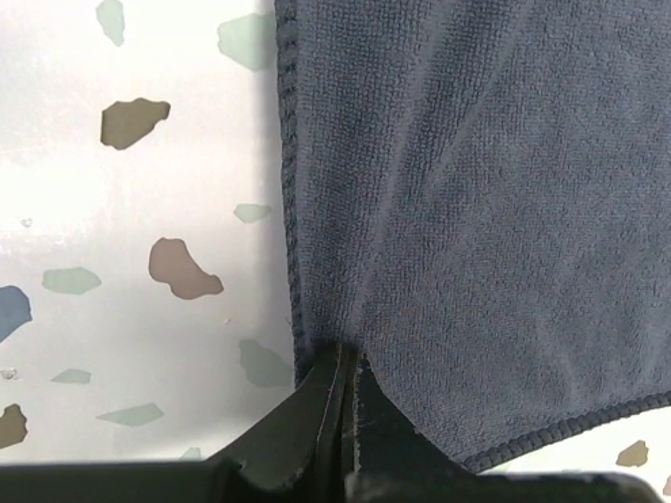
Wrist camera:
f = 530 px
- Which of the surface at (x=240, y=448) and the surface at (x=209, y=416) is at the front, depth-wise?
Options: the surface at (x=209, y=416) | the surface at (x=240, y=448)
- the surface at (x=240, y=448)
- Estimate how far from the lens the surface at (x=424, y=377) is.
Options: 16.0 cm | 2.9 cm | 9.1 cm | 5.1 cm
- 16.0 cm
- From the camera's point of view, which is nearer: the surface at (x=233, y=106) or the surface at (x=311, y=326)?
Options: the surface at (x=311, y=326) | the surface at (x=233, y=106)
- the surface at (x=233, y=106)
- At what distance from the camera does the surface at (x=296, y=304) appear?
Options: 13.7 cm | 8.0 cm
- 13.7 cm
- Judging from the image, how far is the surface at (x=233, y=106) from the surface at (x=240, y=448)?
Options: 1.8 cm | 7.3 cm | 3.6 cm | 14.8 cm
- 7.3 cm
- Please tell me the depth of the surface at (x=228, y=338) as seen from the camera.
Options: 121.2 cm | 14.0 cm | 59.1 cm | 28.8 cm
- 14.0 cm
